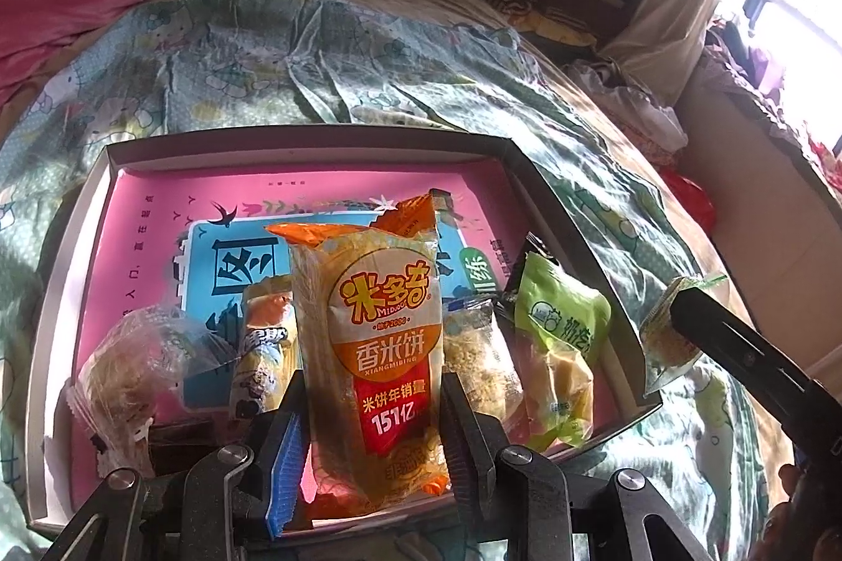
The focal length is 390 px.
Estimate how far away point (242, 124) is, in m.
0.28
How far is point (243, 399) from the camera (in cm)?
12.6
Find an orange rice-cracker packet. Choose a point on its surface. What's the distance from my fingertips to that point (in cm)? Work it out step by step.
Where the fingertips would meet: at (379, 382), depth ≈ 13.1 cm
Orange rice-cracker packet: at (368, 304), depth ≈ 9.8 cm
Forward = object depth − fingertip depth = 9.8 − 13.1 = -3.3 cm
Right of the fingertips ≈ -0.3 cm
Down from the fingertips ≈ -2.9 cm
Total distance = √(forward² + right² + down²) = √((-3.3)² + (-0.3)² + (-2.9)²) = 4.4 cm
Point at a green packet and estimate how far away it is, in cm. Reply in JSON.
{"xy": [555, 301], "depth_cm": 17.5}
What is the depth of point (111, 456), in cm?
12.0
